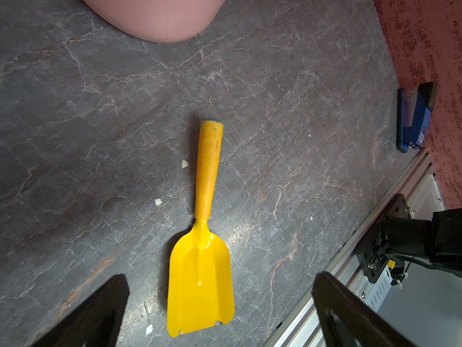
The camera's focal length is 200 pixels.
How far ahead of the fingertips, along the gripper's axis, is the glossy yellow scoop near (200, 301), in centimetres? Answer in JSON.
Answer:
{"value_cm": 6}
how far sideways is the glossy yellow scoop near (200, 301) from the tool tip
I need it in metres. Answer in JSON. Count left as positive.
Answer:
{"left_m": 0.02}
